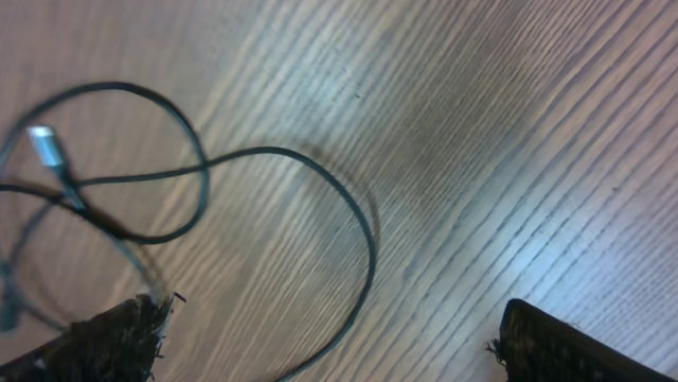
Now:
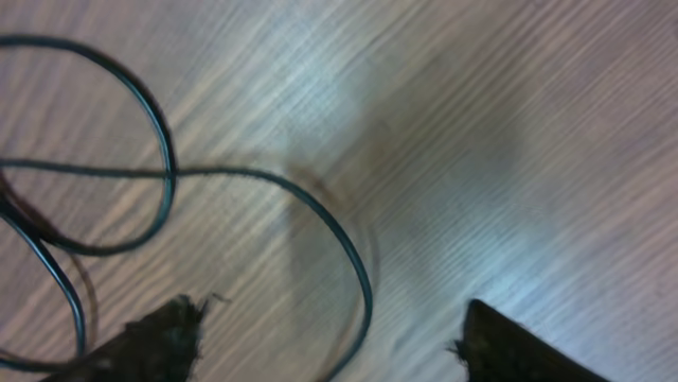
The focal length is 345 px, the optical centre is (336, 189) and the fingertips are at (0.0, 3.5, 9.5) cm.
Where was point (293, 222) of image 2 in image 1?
[303, 186]
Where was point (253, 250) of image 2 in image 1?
[276, 217]
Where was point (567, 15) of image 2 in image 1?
out of view
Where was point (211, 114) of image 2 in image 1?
[226, 114]
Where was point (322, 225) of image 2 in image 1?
[327, 183]
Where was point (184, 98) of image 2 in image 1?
[205, 106]
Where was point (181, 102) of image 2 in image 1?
[203, 110]
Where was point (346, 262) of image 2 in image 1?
[350, 212]
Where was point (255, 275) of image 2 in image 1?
[281, 237]
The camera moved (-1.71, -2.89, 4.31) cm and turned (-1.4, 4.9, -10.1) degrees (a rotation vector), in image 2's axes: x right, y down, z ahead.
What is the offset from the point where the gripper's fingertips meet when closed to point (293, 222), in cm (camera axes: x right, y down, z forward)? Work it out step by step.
Same point in image 1: (303, 186)
Lens distortion: small
Without the rotation = (303, 186) rotated by (1.4, -4.9, 10.1) degrees = (275, 169)
Parallax in y = 169 - 222 = -53 px
Pixels from centre = 169 - 189 = -20 px
Depth = (focal length * move down - pixels from centre * move ahead) / parallax = (345 * (-2.89) - (-20) * 4.31) / (-53) = (-997.05 - (-86.2)) / (-53) = -910.85 / (-53) = 17.2 cm
Right of the camera = (x - centre x) * depth / focal length = (293 - 336) * 17.2 / 345 = -2.1 cm
Down from the camera = (y - centre y) * depth / focal length = (222 - 189) * 17.2 / 345 = 1.6 cm
Offset = (right, down, depth) - fingertips = (-2.1, 1.6, 17.2) - (0.0, 3.5, 9.5) = (-2.1, -1.9, 7.7) cm
Between the fingers? no
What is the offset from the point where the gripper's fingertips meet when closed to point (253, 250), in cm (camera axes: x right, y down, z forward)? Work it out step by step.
Same point in image 1: (276, 217)
Lens distortion: small
Without the rotation = (276, 217) rotated by (1.4, -4.9, 10.1) degrees = (242, 195)
Parallax in y = 195 - 250 = -55 px
Pixels from centre = 195 - 189 = 6 px
Depth = (focal length * move down - pixels from centre * move ahead) / parallax = (345 * (-2.89) - 6 * 4.31) / (-55) = (-997.05 - 25.86) / (-55) = -1022.91 / (-55) = 18.6 cm
Right of the camera = (x - centre x) * depth / focal length = (253 - 336) * 18.6 / 345 = -4.5 cm
Down from the camera = (y - centre y) * depth / focal length = (250 - 189) * 18.6 / 345 = 3.3 cm
Offset = (right, down, depth) - fingertips = (-4.5, 3.3, 18.6) - (0.0, 3.5, 9.5) = (-4.5, -0.2, 9.1) cm
Between the fingers? no
